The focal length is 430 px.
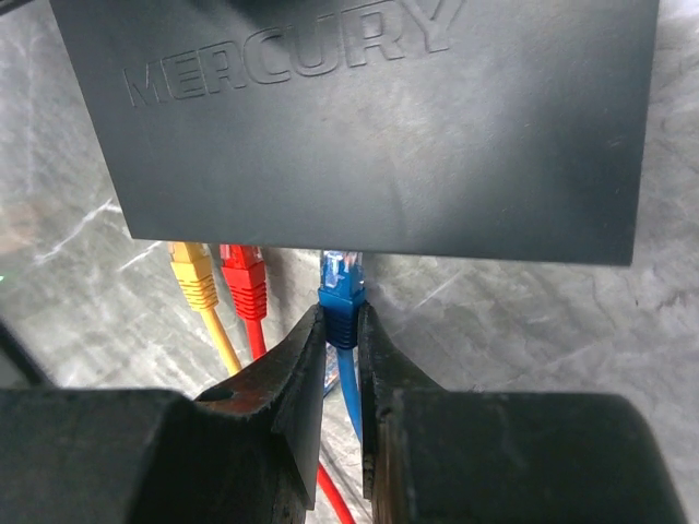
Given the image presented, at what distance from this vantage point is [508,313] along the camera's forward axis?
0.416 ft

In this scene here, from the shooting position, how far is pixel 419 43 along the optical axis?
0.288 ft

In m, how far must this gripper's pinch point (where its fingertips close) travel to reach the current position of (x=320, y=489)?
0.116

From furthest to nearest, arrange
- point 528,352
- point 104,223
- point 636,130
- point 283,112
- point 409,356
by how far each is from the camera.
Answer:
1. point 104,223
2. point 409,356
3. point 528,352
4. point 283,112
5. point 636,130

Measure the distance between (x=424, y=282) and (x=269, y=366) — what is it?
0.207 feet

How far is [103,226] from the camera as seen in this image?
21.4cm

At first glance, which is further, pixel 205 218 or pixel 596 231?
pixel 205 218

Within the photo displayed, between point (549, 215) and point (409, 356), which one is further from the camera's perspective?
point (409, 356)

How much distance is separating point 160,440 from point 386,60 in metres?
0.084

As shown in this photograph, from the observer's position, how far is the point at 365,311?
0.130 meters

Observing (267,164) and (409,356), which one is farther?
(409,356)

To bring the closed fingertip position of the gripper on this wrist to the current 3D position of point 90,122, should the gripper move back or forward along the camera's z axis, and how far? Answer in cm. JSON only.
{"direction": "forward", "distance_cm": 3.7}

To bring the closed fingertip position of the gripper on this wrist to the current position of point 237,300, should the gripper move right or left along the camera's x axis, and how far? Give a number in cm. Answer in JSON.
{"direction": "left", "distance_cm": 4.0}

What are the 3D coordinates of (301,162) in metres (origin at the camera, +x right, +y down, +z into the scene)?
(-0.014, -0.025, 0.111)

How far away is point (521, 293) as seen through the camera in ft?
0.401

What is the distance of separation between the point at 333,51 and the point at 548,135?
5.0 cm

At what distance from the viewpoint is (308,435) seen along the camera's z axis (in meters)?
0.094

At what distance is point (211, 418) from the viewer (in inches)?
1.70

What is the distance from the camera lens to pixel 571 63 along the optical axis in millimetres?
78

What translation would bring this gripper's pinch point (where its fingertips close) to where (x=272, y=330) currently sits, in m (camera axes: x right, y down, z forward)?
(-0.031, 0.011, 0.033)

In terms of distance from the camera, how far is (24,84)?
19.8 centimetres

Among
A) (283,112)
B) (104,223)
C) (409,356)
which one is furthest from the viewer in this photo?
(104,223)

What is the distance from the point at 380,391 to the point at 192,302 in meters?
0.118

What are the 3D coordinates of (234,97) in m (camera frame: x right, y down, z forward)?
(-0.033, -0.043, 0.113)

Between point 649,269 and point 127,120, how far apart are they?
0.152 meters

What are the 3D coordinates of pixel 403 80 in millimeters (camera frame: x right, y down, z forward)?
(10, -38, 92)

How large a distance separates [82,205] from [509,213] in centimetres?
21.3
